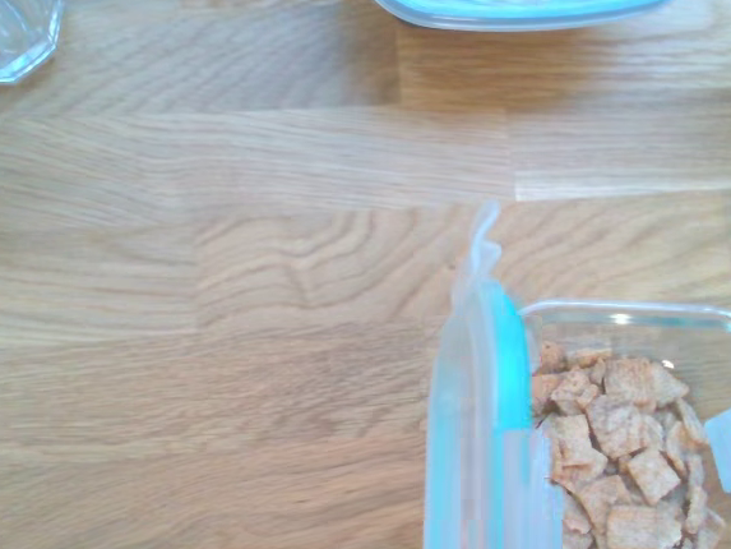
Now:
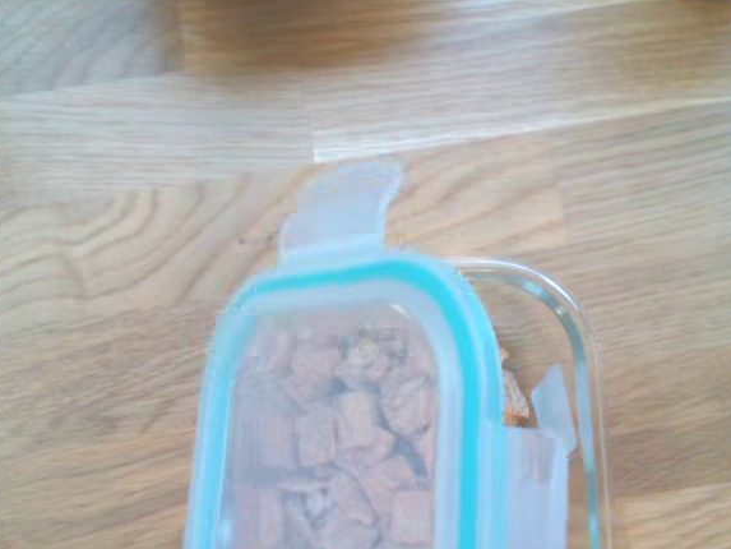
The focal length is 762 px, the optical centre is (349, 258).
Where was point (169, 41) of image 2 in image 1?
[387, 74]
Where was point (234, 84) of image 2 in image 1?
[445, 121]
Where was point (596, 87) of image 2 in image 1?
out of view
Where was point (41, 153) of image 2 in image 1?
[266, 168]
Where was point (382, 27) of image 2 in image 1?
[579, 82]
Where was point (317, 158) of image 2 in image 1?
[518, 197]
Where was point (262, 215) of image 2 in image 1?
[469, 244]
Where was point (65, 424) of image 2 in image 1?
[288, 424]
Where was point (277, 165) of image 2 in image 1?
[483, 199]
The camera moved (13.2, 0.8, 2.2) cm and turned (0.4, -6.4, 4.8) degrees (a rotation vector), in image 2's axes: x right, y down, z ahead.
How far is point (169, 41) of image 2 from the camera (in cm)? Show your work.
Same point in image 1: (387, 74)
Lens distortion: small
Without the rotation = (387, 74) rotated by (-0.4, 6.4, -4.8) degrees = (457, 72)
Shift in x = 457 − 169 = 288 px
Pixels from centre = 457 − 349 = 108 px
Depth = (focal length × move right − pixels from centre × move ahead) ÷ shift = (762 × 13.2 − 108 × 2.2) ÷ 288 = (10058.4 − 237.6) ÷ 288 = 9820.8 ÷ 288 = 34.1 cm
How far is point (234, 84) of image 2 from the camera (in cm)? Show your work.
Same point in image 1: (445, 121)
Lens distortion: small
Without the rotation = (445, 121) rotated by (-0.4, 6.4, -4.8) degrees = (521, 113)
Shift in x = 521 − 234 = 287 px
Pixels from centre = 521 − 349 = 172 px
Depth = (focal length × move right − pixels from centre × move ahead) ÷ shift = (762 × 13.2 − 172 × 2.2) ÷ 287 = (10058.4 − 378.4) ÷ 287 = 9680 ÷ 287 = 33.7 cm
